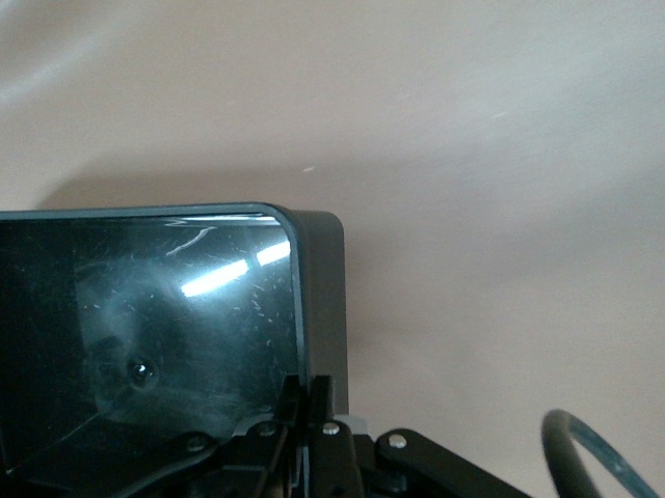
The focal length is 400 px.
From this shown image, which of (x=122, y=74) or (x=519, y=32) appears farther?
(x=122, y=74)

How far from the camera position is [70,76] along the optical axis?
32.1cm

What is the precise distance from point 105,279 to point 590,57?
36.9cm

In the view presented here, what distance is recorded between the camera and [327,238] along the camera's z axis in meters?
0.190

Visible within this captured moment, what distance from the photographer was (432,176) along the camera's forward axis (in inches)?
11.54

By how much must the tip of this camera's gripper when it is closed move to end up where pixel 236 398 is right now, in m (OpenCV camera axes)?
(-0.057, 0.042, 0.112)

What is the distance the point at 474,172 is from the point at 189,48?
0.234 meters

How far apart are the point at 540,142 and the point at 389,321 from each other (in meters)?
0.169

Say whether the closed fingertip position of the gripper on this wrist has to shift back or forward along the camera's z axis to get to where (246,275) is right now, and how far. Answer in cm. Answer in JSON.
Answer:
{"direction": "forward", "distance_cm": 8.9}

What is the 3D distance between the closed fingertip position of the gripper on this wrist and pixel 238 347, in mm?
116

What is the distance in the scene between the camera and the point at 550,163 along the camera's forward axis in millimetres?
281

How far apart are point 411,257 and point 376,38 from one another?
16.1 centimetres

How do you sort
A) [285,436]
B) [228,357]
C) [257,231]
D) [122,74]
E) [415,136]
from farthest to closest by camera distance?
[122,74] > [415,136] > [228,357] > [257,231] > [285,436]

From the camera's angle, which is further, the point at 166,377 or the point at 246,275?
the point at 166,377

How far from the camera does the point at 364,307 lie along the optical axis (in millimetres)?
310

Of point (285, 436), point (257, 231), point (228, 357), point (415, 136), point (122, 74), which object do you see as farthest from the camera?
point (122, 74)

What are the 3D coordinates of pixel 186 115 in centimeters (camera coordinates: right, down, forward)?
(-11.6, -10.5, 31.2)

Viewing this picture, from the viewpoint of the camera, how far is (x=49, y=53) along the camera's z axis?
321 mm

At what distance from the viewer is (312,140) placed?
0.301m

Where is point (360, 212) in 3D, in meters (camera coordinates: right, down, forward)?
(0.019, -0.029, 0.303)

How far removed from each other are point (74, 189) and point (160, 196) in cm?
7.9

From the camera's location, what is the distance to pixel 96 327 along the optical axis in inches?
11.69

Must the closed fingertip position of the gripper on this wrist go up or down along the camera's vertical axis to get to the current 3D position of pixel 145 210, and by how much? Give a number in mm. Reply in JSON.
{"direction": "up", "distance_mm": 77}

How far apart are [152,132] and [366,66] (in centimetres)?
17.4

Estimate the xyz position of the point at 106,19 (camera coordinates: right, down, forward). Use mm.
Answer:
(-178, -181, 310)

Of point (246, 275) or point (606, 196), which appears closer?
point (246, 275)

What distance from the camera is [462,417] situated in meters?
0.312
